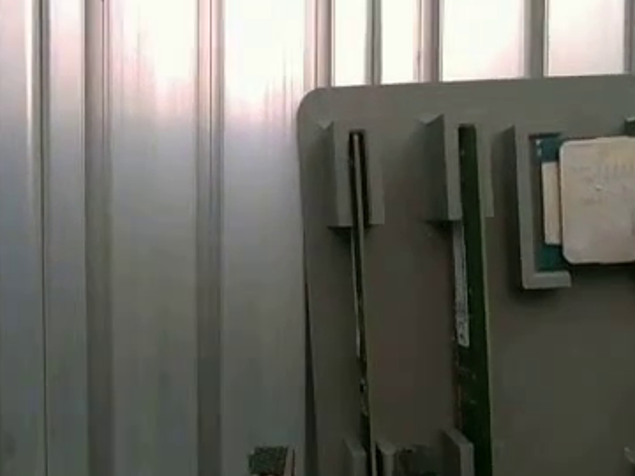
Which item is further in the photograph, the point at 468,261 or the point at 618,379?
the point at 618,379

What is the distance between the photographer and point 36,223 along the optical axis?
0.799ft

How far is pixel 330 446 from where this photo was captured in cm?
24.7

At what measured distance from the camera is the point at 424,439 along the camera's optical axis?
24.9cm

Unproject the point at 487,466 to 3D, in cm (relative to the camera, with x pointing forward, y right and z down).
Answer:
(22.9, 5.6, 7.6)

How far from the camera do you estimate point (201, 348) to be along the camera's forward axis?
0.819 ft

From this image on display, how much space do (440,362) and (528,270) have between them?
0.147 ft

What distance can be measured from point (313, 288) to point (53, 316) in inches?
3.67

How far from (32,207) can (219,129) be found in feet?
0.236

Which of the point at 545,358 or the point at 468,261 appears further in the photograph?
the point at 545,358

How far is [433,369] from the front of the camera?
250mm

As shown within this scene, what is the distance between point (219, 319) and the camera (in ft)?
0.821

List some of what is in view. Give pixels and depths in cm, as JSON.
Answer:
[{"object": "square silver processor", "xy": [612, 198], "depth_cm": 24.2}, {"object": "grey holder", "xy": [582, 386], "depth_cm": 25.6}]

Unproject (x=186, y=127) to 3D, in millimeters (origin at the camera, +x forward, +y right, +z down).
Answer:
(249, -47, -39)

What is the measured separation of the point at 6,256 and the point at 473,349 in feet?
0.545

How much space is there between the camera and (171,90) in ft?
0.813

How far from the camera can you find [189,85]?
9.78 inches
